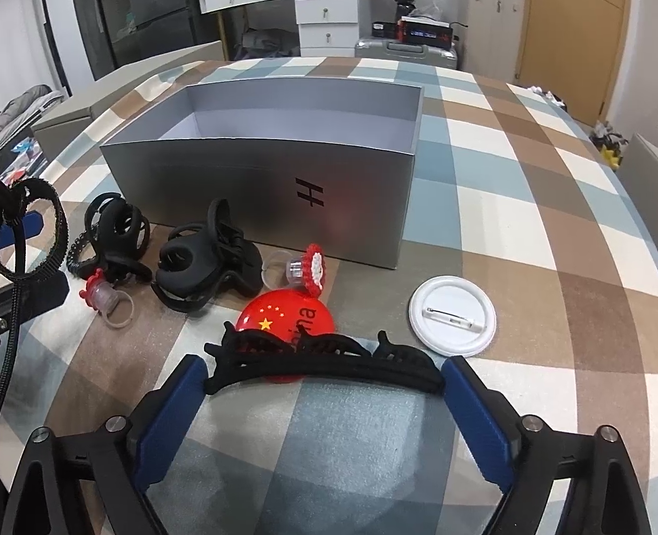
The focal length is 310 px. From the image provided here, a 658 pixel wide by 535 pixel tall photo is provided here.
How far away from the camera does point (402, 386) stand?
0.372ft

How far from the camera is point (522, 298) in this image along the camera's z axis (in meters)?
0.14

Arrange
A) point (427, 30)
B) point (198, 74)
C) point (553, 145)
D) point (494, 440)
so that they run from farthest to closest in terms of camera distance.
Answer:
point (427, 30), point (198, 74), point (553, 145), point (494, 440)

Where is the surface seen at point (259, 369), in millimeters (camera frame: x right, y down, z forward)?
(-26, 38, 107)

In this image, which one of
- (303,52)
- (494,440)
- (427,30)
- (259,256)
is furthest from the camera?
(303,52)

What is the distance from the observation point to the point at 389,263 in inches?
5.80

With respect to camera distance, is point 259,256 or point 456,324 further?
point 259,256

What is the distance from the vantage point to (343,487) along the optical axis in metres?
0.09

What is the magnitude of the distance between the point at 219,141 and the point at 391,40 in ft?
4.60

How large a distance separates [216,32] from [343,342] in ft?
7.22

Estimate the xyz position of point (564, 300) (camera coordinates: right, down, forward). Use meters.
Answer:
(0.130, 0.018, 0.132)

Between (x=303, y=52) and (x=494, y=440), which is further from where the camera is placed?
(x=303, y=52)

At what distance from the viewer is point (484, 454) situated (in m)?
0.07

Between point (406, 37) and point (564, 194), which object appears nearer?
point (564, 194)

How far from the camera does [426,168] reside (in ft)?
0.69

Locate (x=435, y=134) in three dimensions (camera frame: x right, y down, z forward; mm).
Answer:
(96, -120, 247)

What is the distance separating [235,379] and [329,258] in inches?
3.04

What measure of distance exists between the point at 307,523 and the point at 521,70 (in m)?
2.26

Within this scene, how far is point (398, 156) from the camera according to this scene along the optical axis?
0.339 feet

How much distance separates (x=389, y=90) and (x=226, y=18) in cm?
211.8

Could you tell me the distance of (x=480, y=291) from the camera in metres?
0.14

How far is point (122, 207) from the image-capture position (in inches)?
5.52

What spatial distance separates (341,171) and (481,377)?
0.10 metres
